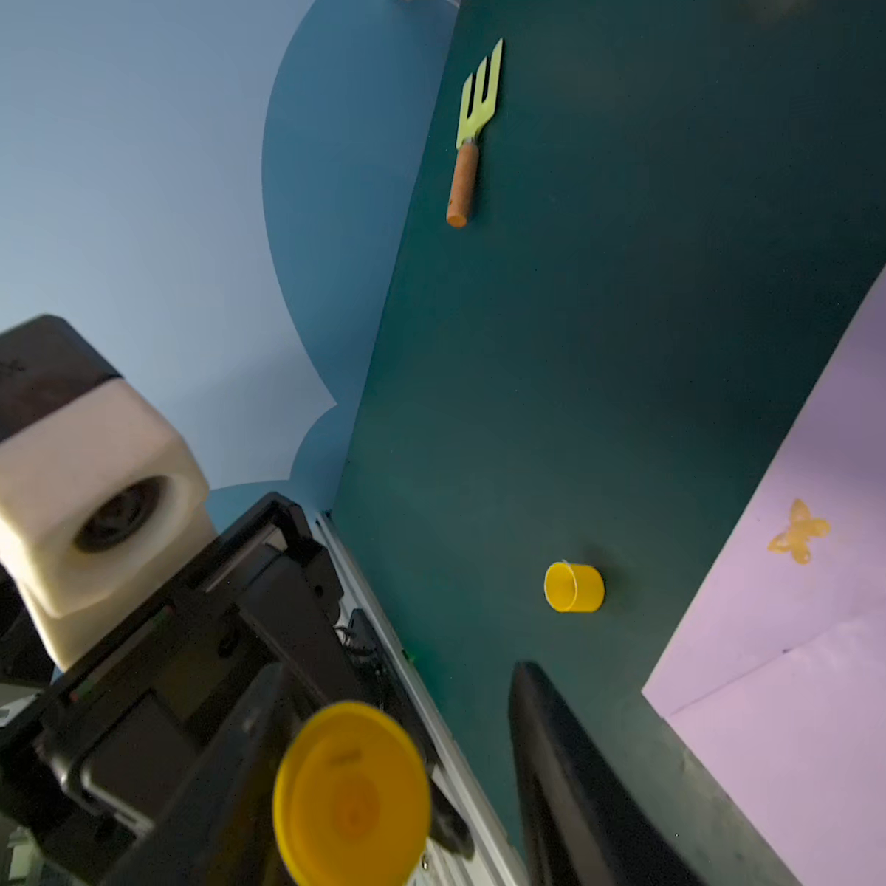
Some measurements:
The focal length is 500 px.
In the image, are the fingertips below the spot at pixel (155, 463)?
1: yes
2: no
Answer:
1
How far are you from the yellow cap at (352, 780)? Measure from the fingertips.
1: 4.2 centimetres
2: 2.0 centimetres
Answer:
2
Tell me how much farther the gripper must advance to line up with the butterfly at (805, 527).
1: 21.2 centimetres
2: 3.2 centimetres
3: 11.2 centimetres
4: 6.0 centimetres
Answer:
3
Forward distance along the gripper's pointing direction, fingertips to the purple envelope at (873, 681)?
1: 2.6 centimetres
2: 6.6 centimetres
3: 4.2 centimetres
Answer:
2
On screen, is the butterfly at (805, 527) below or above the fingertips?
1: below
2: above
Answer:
2
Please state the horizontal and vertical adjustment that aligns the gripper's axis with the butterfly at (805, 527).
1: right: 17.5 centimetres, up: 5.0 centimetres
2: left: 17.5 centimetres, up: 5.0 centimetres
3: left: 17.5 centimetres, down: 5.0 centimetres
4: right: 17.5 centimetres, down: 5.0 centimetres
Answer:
4
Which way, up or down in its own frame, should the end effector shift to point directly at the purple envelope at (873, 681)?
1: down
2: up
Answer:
1
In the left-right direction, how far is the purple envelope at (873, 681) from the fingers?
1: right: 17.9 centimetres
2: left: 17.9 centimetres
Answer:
1
